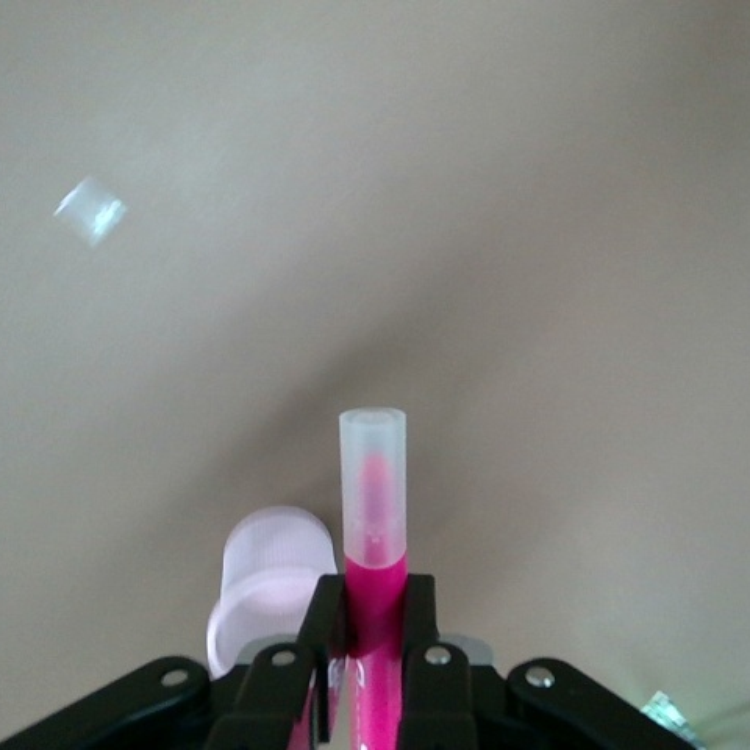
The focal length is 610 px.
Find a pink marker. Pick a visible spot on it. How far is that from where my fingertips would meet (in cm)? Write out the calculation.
Where the fingertips would meet: pixel (374, 610), depth ≈ 16.4 cm
Pink marker: pixel (374, 522), depth ≈ 14.3 cm
Ahead = object depth − fingertip depth = 14.3 − 16.4 = -2.1 cm
Right of the fingertips ≈ 0.1 cm
Down from the fingertips ≈ -2.9 cm
Total distance = √(ahead² + right² + down²) = √((-2.1)² + 0.1² + (-2.9)²) = 3.6 cm
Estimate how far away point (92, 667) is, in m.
0.45
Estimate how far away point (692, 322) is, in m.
0.51
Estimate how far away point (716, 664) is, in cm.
60.8
